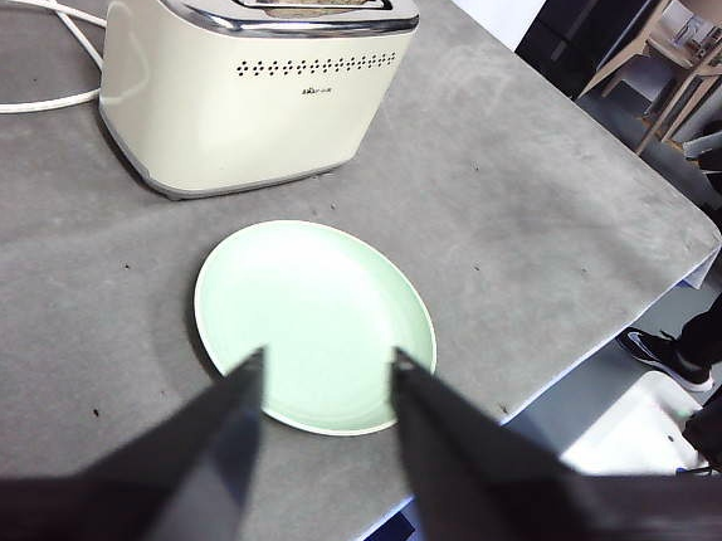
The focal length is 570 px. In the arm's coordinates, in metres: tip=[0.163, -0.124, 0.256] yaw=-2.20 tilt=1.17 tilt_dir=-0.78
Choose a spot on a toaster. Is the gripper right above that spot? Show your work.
Toaster: at (234, 92)
Spot straight below the gripper: below the picture
Error right in the picture ~ -0.031 m
Error up in the picture ~ 0.309 m
Picture right, in the arm's axes = (cos(yaw), sin(yaw)) = (cos(-2.20), sin(-2.20)) = (-0.589, -0.808)
Picture up, in the arm's axes = (-sin(yaw), cos(yaw)) = (0.808, -0.589)
Move = error right * picture right + error up * picture up = -0.031 * (-0.589, -0.808) + 0.309 * (0.808, -0.589) = (0.268, -0.157) m
Goal = tip + move = (0.163, -0.124) + (0.268, -0.157) = (0.431, -0.281) m
Length of the move = sqrt(0.268**2 + (-0.157)**2) = 0.311 m
Lined up (within 0.02 m)? 0.311 >= 0.02, so no
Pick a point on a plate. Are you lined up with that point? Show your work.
Plate: at (298, 288)
Spot straight below the gripper: below the picture
Error right in the picture ~ 0.059 m
Error up in the picture ~ 0.245 m
Picture right, in the arm's axes = (cos(yaw), sin(yaw)) = (cos(-2.20), sin(-2.20)) = (-0.589, -0.808)
Picture up, in the arm's axes = (-sin(yaw), cos(yaw)) = (0.808, -0.589)
Move = error right * picture right + error up * picture up = 0.059 * (-0.589, -0.808) + 0.245 * (0.808, -0.589) = (0.163, -0.192) m
Goal = tip + move = (0.163, -0.124) + (0.163, -0.192) = (0.326, -0.316) m
Length of the move = sqrt(0.163**2 + (-0.192)**2) = 0.252 m
Lined up (within 0.02 m)? 0.252 >= 0.02, so no
